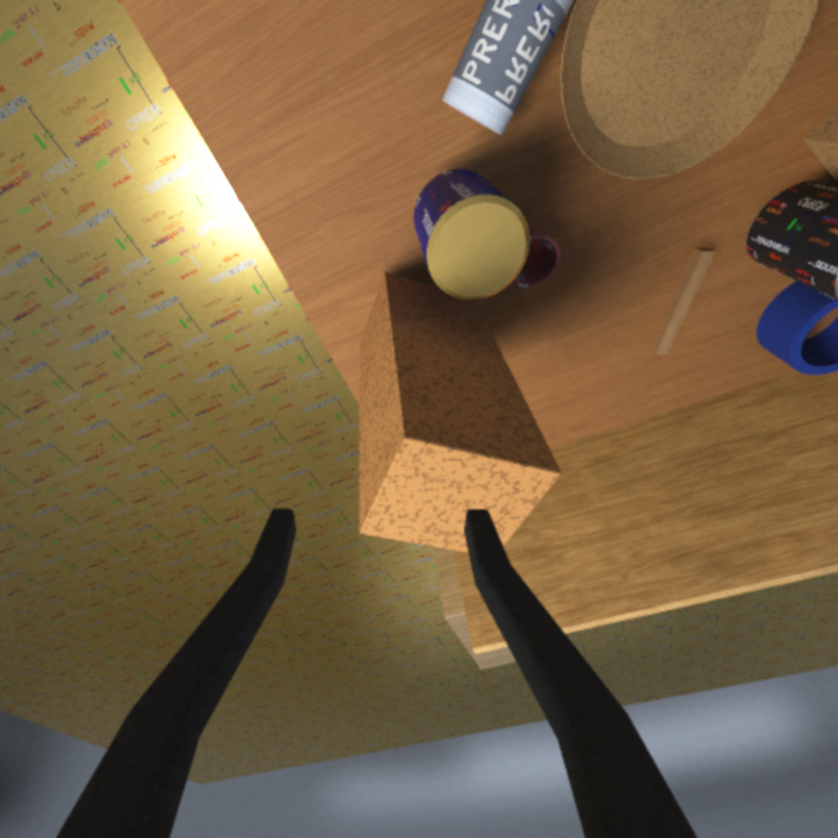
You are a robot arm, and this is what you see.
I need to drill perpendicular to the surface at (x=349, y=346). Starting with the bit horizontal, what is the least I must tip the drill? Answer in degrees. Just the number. 90
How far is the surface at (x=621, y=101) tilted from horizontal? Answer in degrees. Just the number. 0
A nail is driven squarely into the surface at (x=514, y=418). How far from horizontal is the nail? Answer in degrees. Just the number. 0
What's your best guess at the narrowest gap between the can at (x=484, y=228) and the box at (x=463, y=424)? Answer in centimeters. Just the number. 3.1
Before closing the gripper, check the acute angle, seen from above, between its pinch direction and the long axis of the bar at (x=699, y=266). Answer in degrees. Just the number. 89
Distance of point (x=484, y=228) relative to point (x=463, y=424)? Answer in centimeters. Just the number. 14.3
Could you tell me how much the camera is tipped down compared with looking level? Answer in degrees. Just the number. 51
